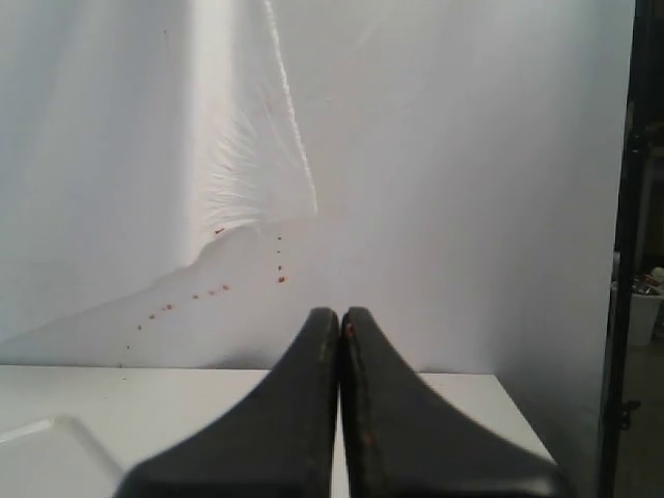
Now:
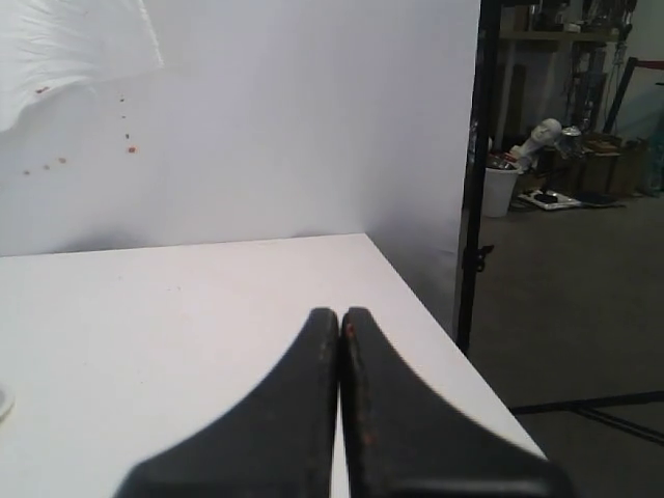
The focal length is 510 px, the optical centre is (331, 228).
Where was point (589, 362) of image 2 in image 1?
out of view
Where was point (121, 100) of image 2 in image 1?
[279, 238]
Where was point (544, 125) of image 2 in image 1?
out of view
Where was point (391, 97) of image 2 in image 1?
[527, 243]
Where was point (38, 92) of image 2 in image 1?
[216, 233]
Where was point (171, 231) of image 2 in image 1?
hidden
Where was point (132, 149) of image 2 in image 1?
[281, 279]
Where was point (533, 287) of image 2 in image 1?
out of view
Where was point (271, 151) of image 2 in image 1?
[404, 288]
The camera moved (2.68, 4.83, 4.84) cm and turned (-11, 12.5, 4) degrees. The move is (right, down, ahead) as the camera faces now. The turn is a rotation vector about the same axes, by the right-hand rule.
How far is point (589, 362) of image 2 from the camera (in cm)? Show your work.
In image 1: out of view, so can't triangulate
Depth by eye ≈ 185.9 cm
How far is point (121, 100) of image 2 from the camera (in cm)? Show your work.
In image 1: (279, 238)
Lens distortion: small
Corrected for the turn = (279, 238) rotated by (11, -12.5, -4) degrees = (158, 145)
Parallax in y = 145 − 100 = 45 px
Pixels from centre = 145 − 228 = -83 px
Depth = (focal length × move down − pixels from centre × move ahead) ÷ parallax = (510 × 4.83 − (-83) × 4.84) ÷ 45 = (2463.3 − (-401.72)) ÷ 45 = 2865.02 ÷ 45 = 63.7 cm
